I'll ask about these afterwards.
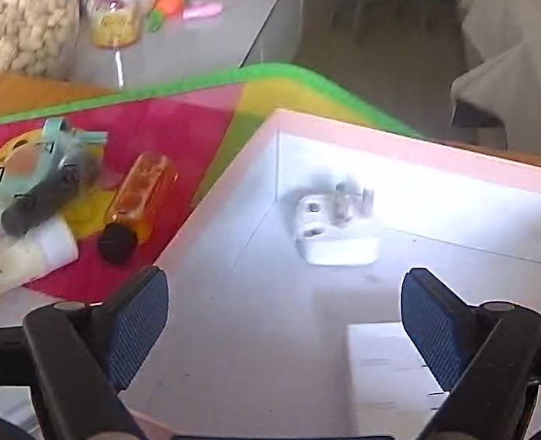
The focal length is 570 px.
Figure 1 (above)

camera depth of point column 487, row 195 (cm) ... 29.4
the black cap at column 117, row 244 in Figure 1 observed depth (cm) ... 30.6
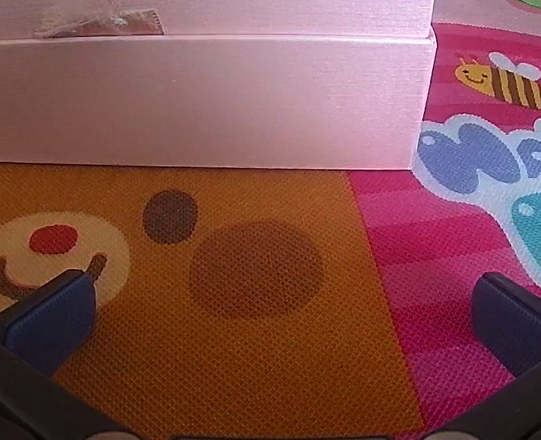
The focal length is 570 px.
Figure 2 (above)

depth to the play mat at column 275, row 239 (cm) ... 17.3
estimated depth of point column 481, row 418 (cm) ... 6.4
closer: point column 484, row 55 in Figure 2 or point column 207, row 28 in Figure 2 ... point column 207, row 28 in Figure 2
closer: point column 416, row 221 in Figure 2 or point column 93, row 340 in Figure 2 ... point column 93, row 340 in Figure 2
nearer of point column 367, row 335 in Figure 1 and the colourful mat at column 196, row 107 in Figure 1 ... point column 367, row 335 in Figure 1
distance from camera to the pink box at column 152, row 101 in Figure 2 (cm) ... 17.4
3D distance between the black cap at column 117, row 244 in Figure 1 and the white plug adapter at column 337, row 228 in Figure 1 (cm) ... 12.0
